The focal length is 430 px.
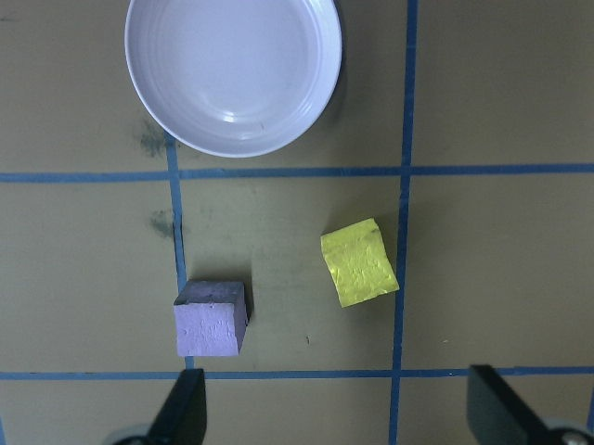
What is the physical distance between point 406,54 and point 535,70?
0.424 feet

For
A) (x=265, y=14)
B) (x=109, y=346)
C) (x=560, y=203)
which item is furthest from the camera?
(x=109, y=346)

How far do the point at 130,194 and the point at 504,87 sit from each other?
396 mm

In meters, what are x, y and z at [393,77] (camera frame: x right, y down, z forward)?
(0.090, -0.141, 0.423)

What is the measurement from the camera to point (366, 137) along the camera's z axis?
17.20 inches

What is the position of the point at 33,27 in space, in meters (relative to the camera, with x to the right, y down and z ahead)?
(-0.260, -0.187, 0.413)

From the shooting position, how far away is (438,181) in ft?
1.467

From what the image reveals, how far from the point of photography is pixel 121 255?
1.532 feet

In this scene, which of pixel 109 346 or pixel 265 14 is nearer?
pixel 265 14

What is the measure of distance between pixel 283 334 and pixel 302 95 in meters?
0.263

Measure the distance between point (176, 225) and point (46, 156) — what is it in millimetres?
149

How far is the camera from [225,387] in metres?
0.506

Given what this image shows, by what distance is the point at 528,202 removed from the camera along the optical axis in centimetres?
45.2

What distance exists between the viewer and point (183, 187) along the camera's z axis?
45.0 centimetres

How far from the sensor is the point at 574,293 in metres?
0.476

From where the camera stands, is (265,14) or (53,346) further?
(53,346)

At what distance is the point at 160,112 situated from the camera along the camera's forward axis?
41.0cm

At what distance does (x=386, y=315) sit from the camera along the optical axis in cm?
48.3

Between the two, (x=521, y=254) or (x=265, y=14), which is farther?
(x=521, y=254)

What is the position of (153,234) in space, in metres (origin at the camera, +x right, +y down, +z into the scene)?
(-0.160, 0.015, 0.461)

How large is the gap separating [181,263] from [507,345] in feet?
1.248

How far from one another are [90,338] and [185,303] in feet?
0.519

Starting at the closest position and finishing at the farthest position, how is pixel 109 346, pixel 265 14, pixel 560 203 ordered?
pixel 265 14 → pixel 560 203 → pixel 109 346
